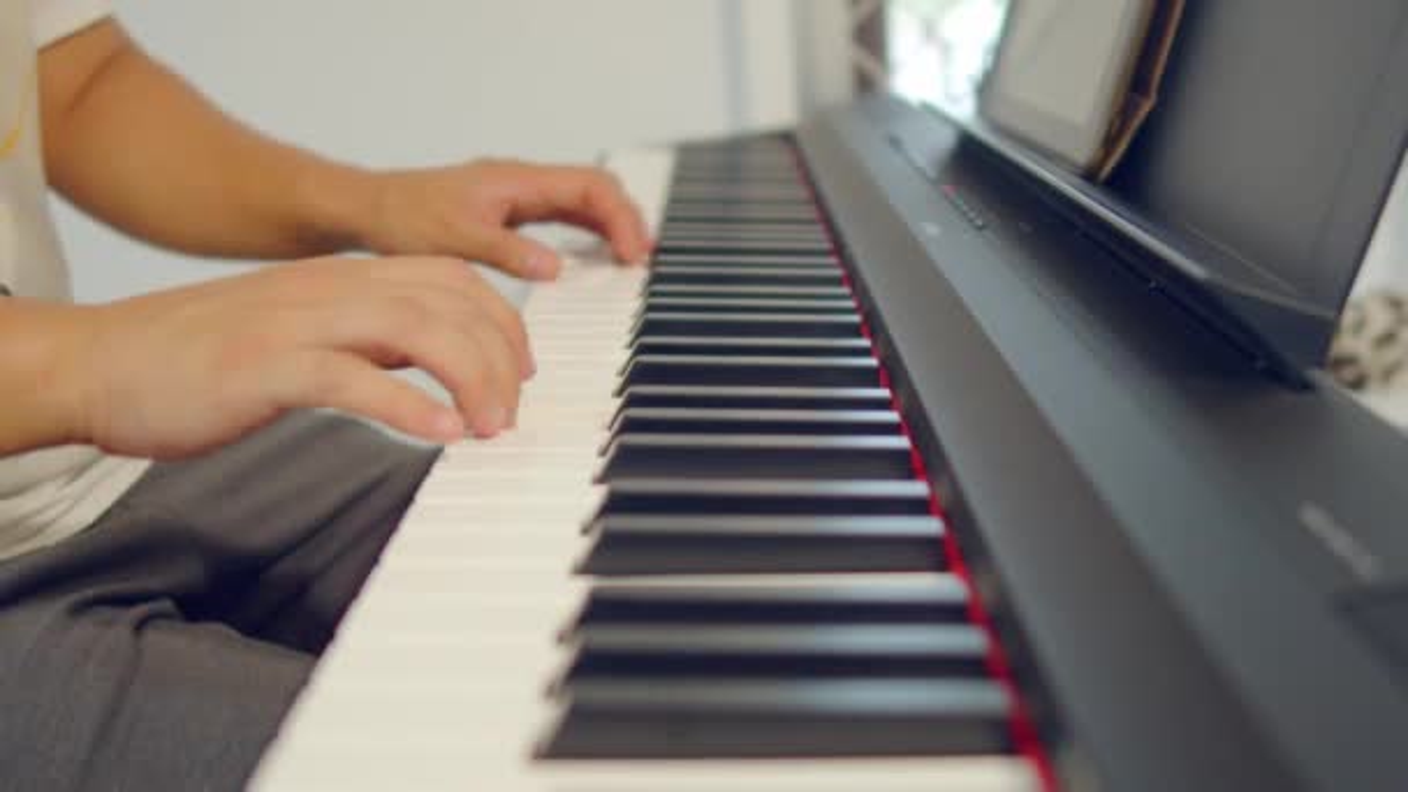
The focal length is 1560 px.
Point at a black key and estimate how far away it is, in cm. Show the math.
Location: (776, 721)
Edge pixels: (550, 735), (1003, 716)
Size in the image = √((1003 − 550)² + (735 − 716)²) = 453 px
Actual size ≈ 9.3 cm
Depth = focal length × actual size ÷ size in the image = 1560 × 9.3 ÷ 453 = 32.0 cm
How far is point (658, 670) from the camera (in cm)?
33.0
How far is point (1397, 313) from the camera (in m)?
0.462
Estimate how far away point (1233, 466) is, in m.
0.354
